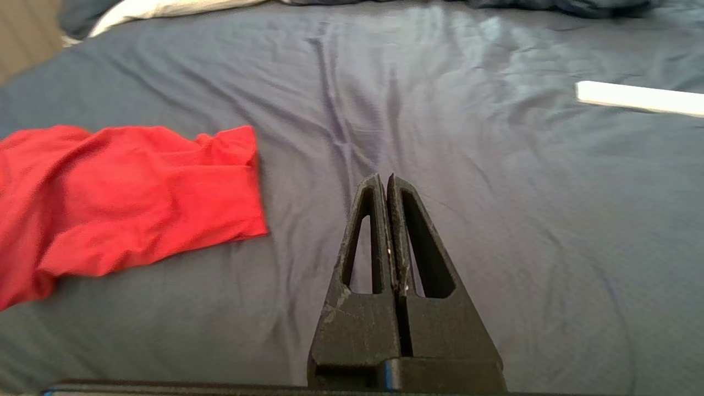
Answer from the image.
Measured from the camera, the spot at (616, 53) is 69.1 centimeters away.
The spot at (303, 102) sits 57.7 centimeters from the camera.
The real-world distance between the spot at (351, 105) and the spot at (339, 26) is approximately 39.9 centimeters.
In the comparison between the spot at (339, 26) and the spot at (672, 240), the closer to the camera is the spot at (672, 240).
